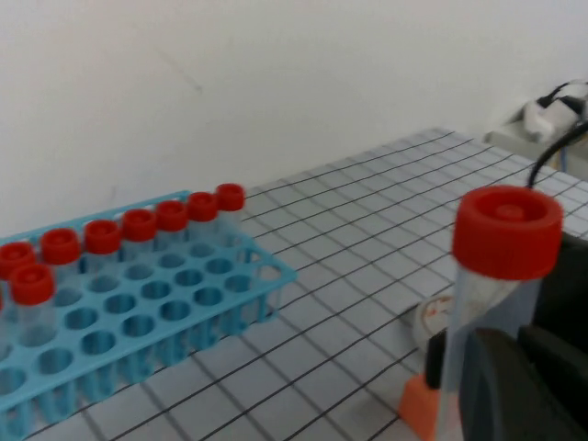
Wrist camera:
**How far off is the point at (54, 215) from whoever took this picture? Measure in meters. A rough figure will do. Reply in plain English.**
The point at (54, 215) has a depth from the camera of 0.57 meters.

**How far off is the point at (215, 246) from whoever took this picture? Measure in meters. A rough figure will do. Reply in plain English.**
The point at (215, 246) has a depth from the camera of 0.53 meters.

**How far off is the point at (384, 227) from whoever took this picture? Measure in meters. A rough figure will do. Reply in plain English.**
The point at (384, 227) has a depth from the camera of 0.69 meters.

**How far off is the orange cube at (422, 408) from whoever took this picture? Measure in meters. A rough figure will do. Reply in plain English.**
The orange cube at (422, 408) has a depth from the camera of 0.41 meters.

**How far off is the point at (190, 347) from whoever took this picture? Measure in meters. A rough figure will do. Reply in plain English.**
The point at (190, 347) has a depth from the camera of 0.48 meters.

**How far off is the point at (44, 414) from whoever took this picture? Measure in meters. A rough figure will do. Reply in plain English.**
The point at (44, 414) has a depth from the camera of 0.41 meters.

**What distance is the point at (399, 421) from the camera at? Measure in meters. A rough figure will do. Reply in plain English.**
The point at (399, 421) is at a depth of 0.44 meters.

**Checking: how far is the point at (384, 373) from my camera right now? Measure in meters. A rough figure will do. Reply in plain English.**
The depth at the point at (384, 373) is 0.48 meters.

